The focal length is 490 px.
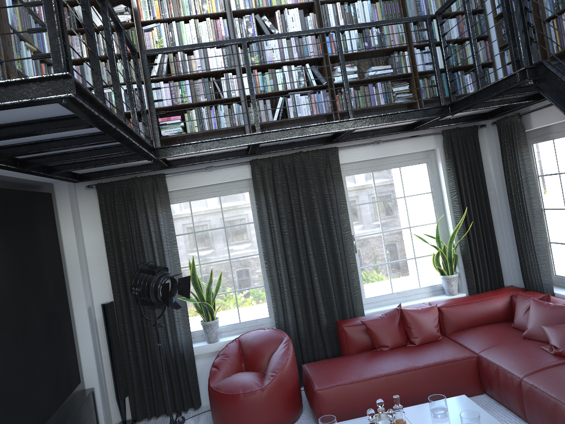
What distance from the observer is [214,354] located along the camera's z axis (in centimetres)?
499

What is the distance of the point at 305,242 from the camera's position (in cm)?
501

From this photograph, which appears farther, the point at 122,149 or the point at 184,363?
the point at 184,363

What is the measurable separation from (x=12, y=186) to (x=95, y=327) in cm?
177

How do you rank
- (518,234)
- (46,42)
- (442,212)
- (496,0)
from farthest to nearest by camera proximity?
(442,212), (518,234), (496,0), (46,42)

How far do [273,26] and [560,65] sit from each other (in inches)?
114

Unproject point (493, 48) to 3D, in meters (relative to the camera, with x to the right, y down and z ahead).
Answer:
(2.23, -1.52, 5.17)

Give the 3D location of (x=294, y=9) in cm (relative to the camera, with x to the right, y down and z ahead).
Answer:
(13, -185, 496)

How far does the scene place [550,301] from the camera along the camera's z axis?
4.30 meters

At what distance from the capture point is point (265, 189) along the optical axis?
16.4 feet

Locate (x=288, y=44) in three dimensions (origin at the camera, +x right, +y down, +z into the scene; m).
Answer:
(0.06, -1.49, 4.93)

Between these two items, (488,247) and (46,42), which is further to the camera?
(488,247)

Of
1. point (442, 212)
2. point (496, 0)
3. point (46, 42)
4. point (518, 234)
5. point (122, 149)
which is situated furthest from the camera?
point (442, 212)

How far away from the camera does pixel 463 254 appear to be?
5259 millimetres

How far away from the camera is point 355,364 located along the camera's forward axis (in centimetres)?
434

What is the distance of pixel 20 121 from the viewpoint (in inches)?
95.4

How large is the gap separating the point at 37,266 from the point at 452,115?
3.76 m

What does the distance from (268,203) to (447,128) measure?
2141 mm

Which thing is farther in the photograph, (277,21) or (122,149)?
(277,21)

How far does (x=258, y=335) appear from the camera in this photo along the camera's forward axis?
15.4ft

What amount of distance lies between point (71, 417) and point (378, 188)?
3.63 m

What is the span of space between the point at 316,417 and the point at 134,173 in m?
2.85

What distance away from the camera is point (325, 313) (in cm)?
505
